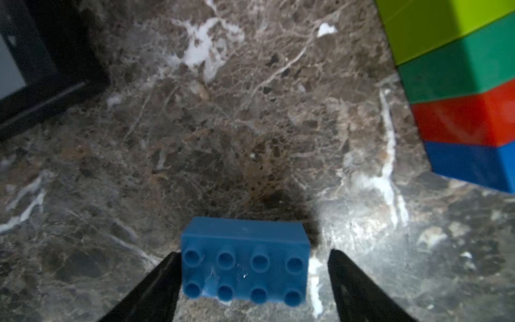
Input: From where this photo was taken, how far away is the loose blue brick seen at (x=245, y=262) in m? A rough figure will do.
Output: 0.08 m
